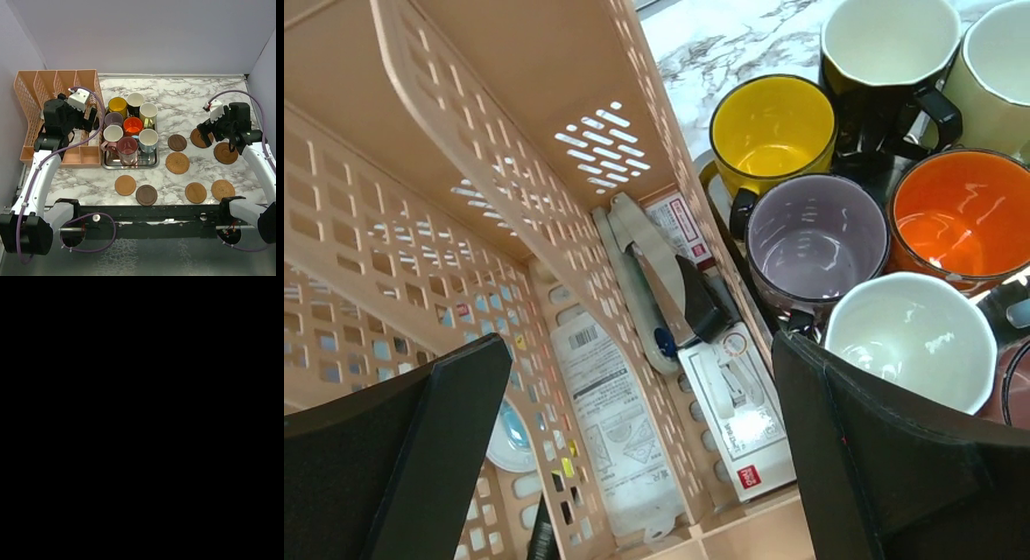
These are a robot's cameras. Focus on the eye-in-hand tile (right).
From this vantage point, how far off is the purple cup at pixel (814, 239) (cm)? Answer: 36.4 cm.
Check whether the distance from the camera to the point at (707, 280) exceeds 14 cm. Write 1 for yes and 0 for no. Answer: 1
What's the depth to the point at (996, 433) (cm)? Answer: 6.5 cm.
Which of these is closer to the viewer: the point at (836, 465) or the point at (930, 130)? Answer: The point at (836, 465).
